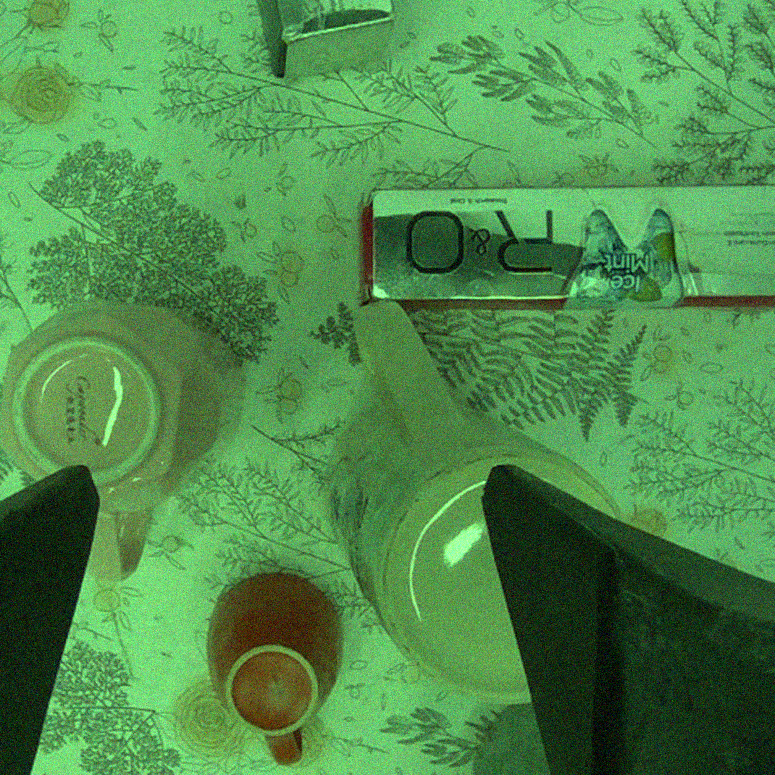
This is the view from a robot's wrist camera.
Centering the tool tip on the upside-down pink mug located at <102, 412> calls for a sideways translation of sixty millimetres to the left.
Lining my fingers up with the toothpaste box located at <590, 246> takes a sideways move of one hundred twenty-four millimetres to the right.
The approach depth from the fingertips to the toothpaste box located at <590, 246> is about one hundred fifty-one millimetres.
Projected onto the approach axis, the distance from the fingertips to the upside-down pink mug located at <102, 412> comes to fifty-eight millimetres.
